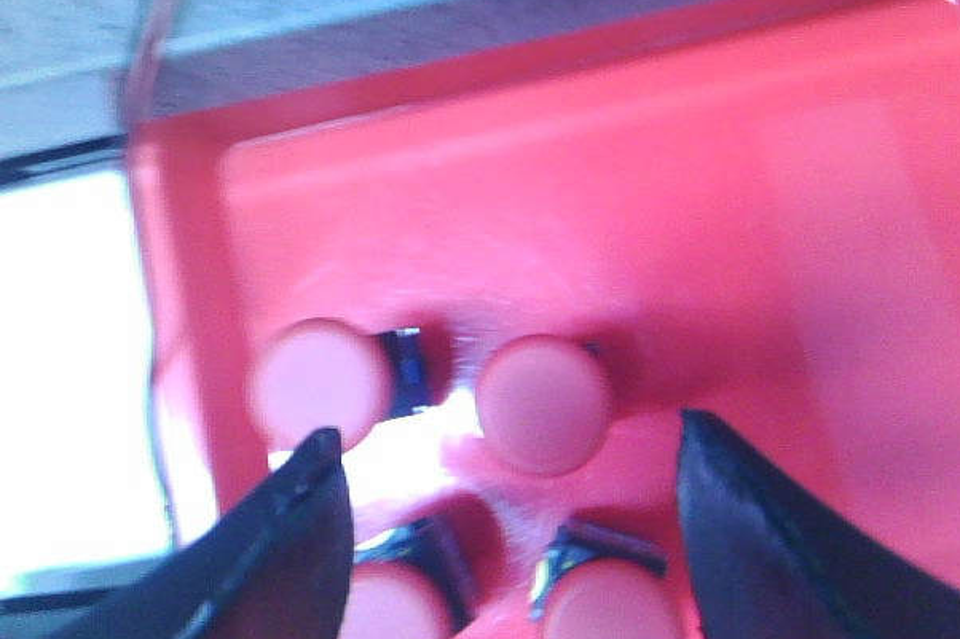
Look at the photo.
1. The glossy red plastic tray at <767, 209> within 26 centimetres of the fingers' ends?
Yes.
